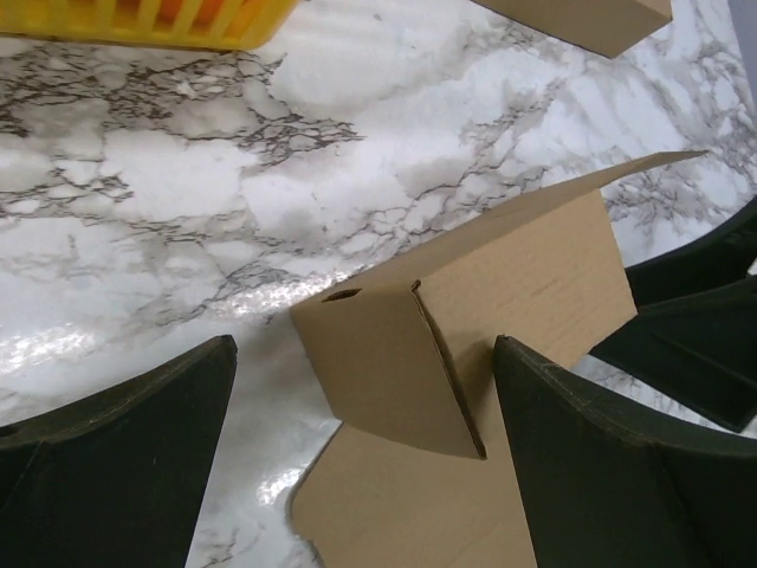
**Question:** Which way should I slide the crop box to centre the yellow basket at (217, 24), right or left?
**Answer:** left

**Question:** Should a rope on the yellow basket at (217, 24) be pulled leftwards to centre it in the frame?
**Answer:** no

